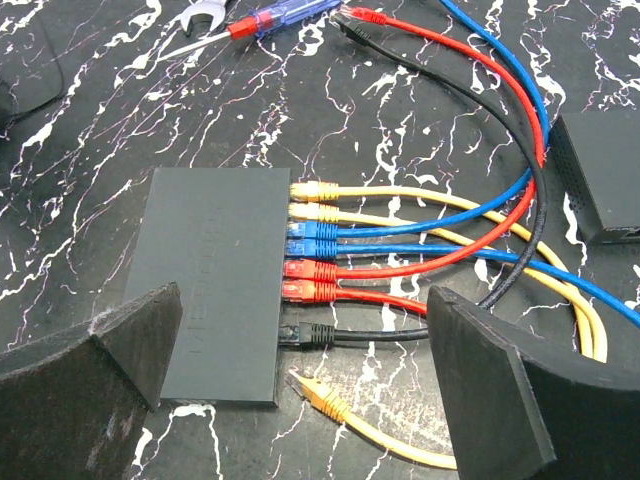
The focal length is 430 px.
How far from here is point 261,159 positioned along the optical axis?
0.35 meters

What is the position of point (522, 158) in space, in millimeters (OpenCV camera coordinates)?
(159, -64, 337)

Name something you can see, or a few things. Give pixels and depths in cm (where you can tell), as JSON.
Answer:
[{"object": "switch", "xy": [209, 270], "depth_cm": 27.6}, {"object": "screwdriver", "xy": [289, 15]}, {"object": "yellow plug", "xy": [311, 385], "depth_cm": 25.1}]

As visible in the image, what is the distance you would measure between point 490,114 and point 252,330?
261 millimetres

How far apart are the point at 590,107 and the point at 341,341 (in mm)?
288

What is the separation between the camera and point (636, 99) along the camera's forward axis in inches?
14.21

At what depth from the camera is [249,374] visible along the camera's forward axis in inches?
9.64

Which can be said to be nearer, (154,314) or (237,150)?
(154,314)

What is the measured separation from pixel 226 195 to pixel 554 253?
9.12 inches

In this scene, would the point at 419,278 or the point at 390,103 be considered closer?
the point at 419,278

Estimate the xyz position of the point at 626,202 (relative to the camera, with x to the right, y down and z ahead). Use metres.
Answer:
(0.207, -0.025, 0.288)

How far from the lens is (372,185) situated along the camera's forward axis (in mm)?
330

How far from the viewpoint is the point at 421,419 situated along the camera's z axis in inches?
9.99

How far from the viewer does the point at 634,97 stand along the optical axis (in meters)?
0.36

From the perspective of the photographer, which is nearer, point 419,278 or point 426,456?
point 426,456

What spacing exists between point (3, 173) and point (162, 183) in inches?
5.91

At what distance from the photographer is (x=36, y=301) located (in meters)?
0.30

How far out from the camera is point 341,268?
0.982ft
